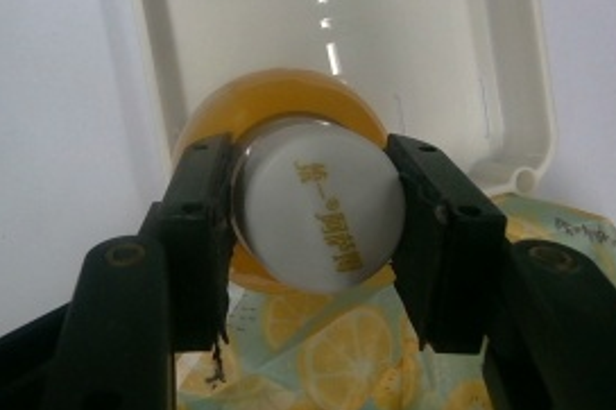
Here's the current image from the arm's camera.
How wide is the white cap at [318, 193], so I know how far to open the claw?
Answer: approx. 32mm
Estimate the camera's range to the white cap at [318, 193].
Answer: approx. 89mm
